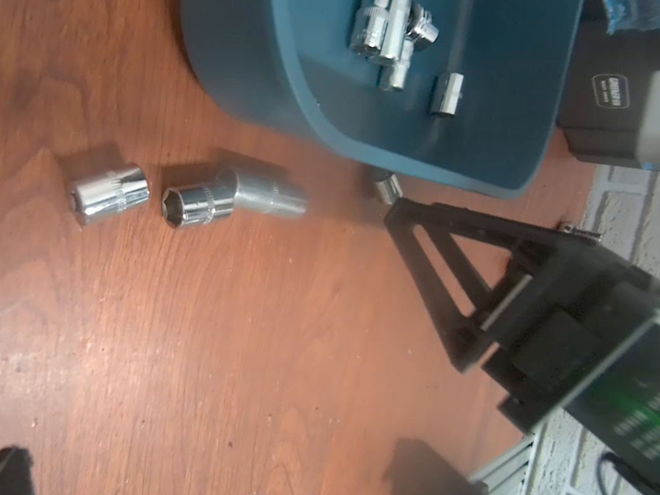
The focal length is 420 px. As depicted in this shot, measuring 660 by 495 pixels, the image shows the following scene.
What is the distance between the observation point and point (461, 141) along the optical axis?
0.32 metres

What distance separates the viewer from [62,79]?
122 mm

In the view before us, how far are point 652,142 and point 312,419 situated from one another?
0.22m

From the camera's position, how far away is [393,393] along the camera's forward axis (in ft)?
1.23

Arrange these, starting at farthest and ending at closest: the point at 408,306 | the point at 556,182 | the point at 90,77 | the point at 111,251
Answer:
the point at 556,182
the point at 408,306
the point at 111,251
the point at 90,77

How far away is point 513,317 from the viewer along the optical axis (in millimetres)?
219

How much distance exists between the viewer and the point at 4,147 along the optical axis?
0.11 m

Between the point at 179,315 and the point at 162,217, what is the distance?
45 mm

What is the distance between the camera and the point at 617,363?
21.2 centimetres

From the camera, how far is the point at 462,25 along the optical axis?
0.32 metres

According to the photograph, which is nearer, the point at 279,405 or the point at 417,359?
the point at 279,405

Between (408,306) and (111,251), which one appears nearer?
(111,251)

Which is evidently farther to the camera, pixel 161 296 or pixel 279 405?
pixel 279 405

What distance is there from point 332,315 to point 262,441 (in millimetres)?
82

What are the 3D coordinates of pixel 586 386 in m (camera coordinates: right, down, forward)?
(0.102, 0.053, 0.218)

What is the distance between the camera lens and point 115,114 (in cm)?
14.0

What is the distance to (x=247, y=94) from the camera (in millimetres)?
136

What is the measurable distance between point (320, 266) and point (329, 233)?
0.062ft

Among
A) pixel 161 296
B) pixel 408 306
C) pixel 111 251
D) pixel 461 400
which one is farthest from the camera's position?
pixel 461 400

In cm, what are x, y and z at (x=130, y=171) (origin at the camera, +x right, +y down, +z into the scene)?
(-7.0, -2.5, 13.7)

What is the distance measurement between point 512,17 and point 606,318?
0.622 feet

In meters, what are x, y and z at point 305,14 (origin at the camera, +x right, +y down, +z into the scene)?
(-0.012, -0.105, 0.201)

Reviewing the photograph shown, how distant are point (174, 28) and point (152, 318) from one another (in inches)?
4.47
